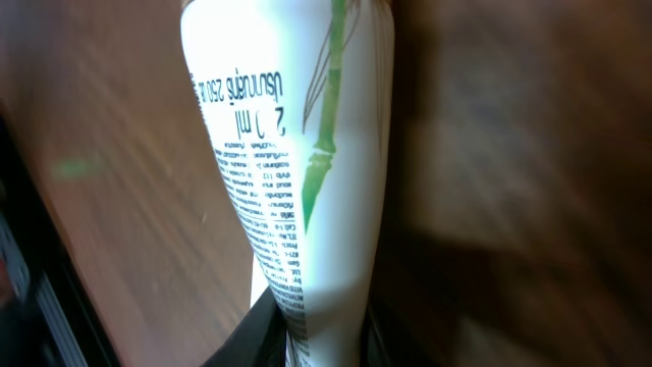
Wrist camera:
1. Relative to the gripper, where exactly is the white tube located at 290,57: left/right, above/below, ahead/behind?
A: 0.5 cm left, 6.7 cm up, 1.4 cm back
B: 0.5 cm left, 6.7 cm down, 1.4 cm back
A: 0.5 cm left, 6.7 cm up, 1.4 cm back
